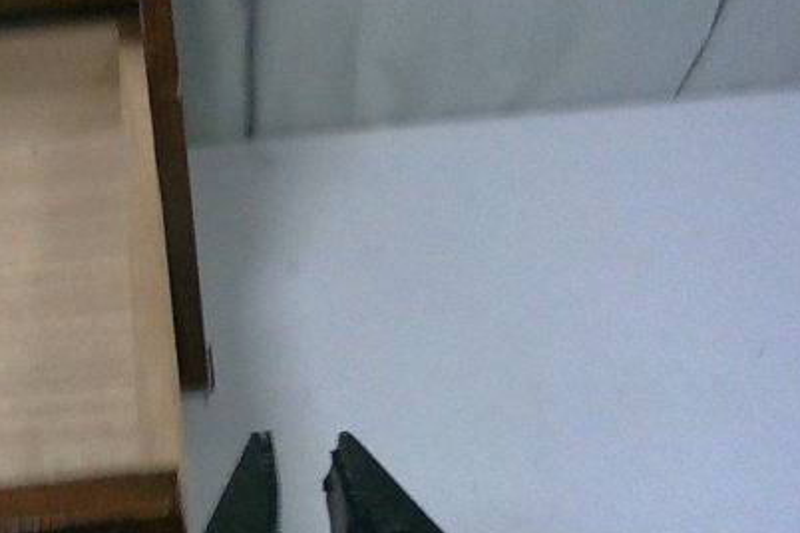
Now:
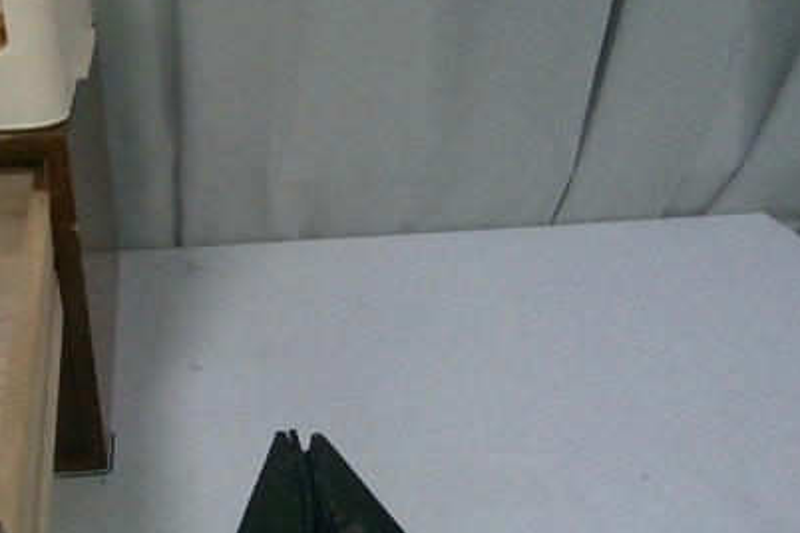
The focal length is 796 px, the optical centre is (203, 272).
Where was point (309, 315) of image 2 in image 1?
[411, 208]
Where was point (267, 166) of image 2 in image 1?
[355, 39]
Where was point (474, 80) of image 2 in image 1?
out of view
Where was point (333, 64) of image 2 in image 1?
out of view
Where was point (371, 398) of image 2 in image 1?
[499, 298]
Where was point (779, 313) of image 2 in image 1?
out of view
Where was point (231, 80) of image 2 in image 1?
out of view
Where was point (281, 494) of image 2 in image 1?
on the gripper
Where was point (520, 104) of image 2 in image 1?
out of view
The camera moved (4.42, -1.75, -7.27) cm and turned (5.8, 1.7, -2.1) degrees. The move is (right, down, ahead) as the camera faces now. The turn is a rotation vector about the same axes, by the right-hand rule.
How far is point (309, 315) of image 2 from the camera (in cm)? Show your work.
In image 1: (411, 208)
Lens distortion: small
Without the rotation = (411, 208) rotated by (-5.8, -1.7, 2.1) degrees = (386, 296)
Disparity in x = 386 - 309 = 77 px
Pixels from centre = 386 - 203 = 183 px
Depth = (focal length * move right - pixels from centre * move ahead) / disparity = (796 * 4.42 - 183 * (-7.27)) / 77 = (3518.32 - (-1330.41)) / 77 = 4848.73 / 77 = 63.0 cm
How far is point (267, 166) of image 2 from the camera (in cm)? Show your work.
In image 1: (355, 39)
Lens distortion: small
Without the rotation = (355, 39) rotated by (-5.8, -1.7, 2.1) degrees = (334, 130)
Disparity in x = 334 - 267 = 67 px
Pixels from centre = 334 - 203 = 131 px
Depth = (focal length * move right - pixels from centre * move ahead) / disparity = (796 * 4.42 - 131 * (-7.27)) / 67 = (3518.32 - (-952.37)) / 67 = 4470.69 / 67 = 66.7 cm
